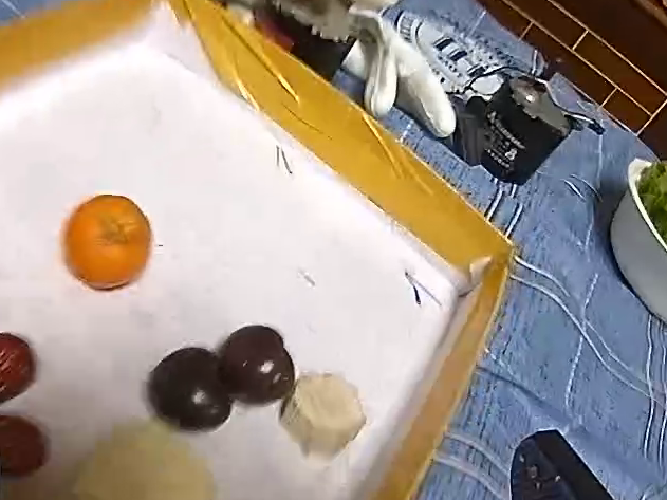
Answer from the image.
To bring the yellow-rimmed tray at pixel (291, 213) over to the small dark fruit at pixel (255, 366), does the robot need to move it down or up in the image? down
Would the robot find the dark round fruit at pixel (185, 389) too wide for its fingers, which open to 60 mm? no
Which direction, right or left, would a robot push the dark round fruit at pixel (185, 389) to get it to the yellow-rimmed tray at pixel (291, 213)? right
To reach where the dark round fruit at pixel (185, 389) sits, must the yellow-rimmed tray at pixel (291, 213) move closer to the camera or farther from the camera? closer
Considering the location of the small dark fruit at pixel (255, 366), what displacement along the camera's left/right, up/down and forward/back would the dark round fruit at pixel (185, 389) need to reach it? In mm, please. right: 23, up: 5, forward: 14
